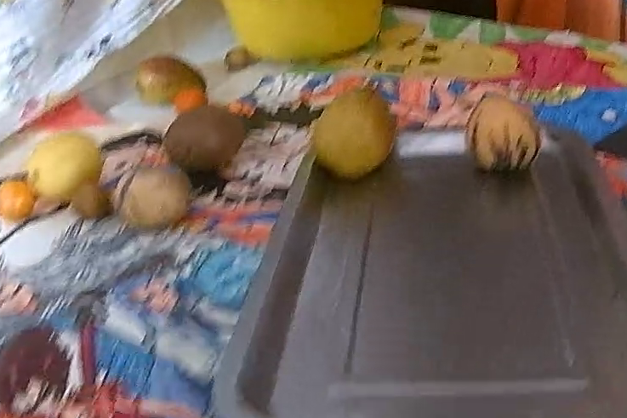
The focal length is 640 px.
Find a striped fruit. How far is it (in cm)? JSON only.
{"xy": [503, 135], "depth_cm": 40.1}
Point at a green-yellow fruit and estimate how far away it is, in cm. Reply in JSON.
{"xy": [354, 133], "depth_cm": 42.3}
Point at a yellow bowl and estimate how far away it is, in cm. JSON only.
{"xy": [301, 12], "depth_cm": 61.4}
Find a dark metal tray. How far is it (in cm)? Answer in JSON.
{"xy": [463, 289], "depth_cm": 32.5}
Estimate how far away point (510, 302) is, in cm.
31.2
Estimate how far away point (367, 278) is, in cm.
34.3
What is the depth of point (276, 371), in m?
0.290
